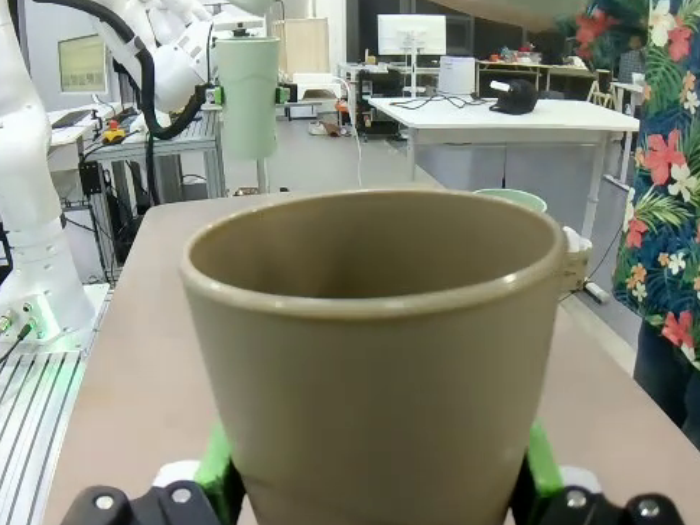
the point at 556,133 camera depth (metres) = 1.811
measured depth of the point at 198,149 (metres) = 2.265
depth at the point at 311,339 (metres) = 0.074
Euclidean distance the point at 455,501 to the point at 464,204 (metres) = 0.069
